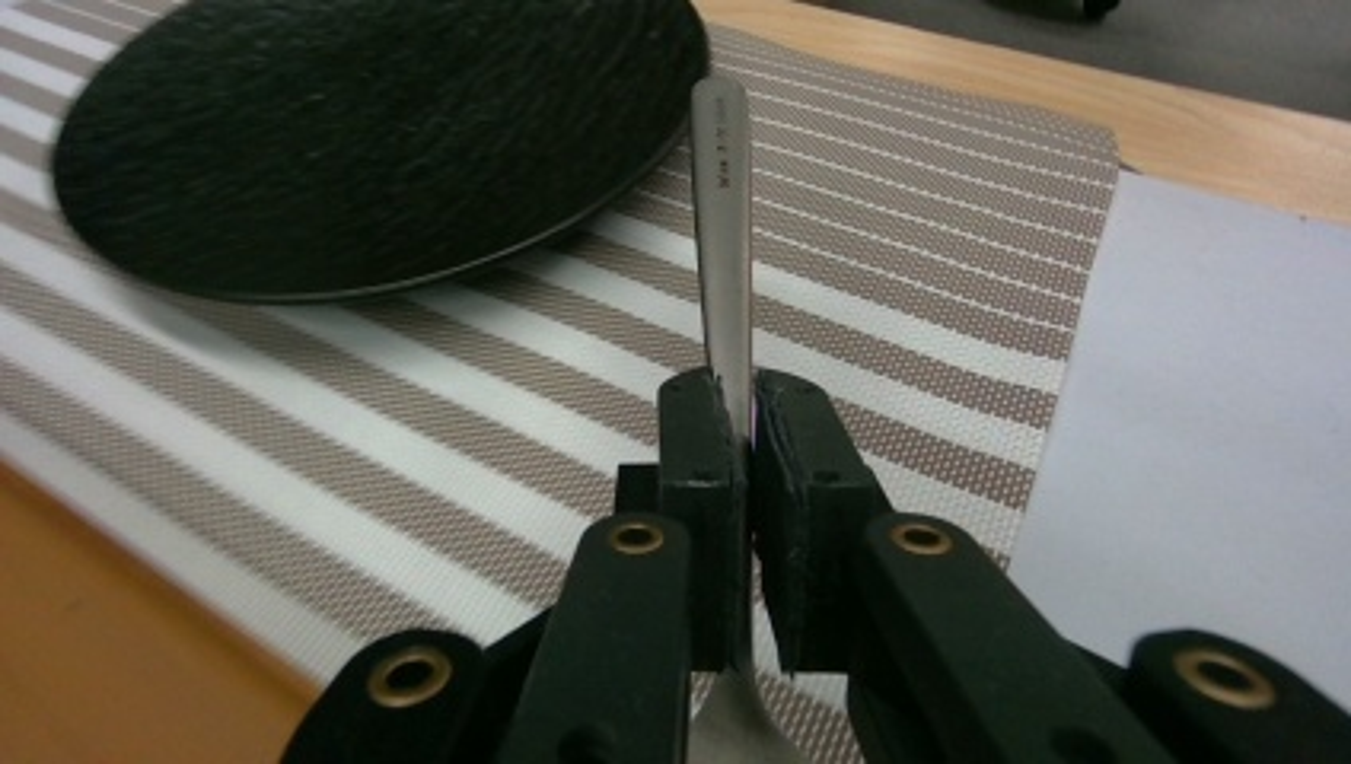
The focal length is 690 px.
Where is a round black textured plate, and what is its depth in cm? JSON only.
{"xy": [320, 151], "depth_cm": 22.5}
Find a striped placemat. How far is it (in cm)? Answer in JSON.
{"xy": [345, 459], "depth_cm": 16.7}
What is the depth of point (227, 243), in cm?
19.0
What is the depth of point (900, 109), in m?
0.242
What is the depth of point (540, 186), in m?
0.202
